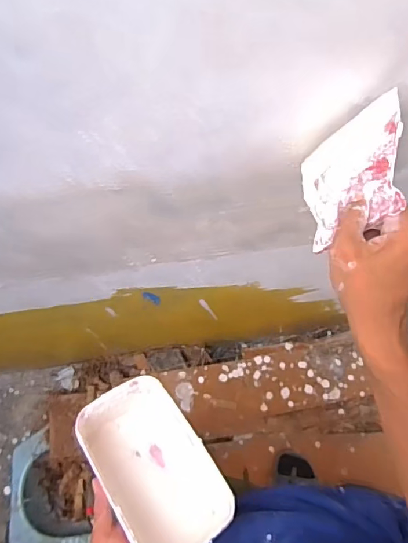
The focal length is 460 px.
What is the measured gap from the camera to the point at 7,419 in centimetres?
140.6

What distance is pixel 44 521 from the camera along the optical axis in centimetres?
130.8

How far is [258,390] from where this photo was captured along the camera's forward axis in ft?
4.447

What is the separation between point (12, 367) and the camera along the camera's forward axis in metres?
1.440

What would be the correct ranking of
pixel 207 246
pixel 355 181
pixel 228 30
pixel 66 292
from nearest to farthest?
1. pixel 228 30
2. pixel 355 181
3. pixel 207 246
4. pixel 66 292

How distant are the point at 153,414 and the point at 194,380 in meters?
0.732

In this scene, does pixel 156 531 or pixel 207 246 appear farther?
pixel 207 246

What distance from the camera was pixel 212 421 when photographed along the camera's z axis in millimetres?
1305

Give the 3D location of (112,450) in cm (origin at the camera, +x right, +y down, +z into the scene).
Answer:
(-11.1, 21.7, 58.8)

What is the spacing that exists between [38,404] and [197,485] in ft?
3.147

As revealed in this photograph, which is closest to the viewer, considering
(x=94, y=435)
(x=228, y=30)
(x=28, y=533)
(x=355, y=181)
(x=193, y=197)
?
(x=228, y=30)

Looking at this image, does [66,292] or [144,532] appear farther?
[66,292]

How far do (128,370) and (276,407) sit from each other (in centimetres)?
44.1

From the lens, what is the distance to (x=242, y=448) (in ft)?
4.348

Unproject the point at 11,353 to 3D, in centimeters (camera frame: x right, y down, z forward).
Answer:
(-58.7, 24.9, 145.3)

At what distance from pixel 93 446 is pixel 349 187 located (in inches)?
16.91

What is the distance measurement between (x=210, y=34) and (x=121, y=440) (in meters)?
0.484

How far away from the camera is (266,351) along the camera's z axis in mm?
1415

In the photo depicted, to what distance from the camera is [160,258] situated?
69.1 centimetres

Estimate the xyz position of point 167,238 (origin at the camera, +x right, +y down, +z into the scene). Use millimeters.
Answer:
(-50, -47, 634)

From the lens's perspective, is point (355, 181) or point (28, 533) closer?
point (355, 181)

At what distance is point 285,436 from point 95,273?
87.6 cm

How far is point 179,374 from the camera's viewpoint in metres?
1.335
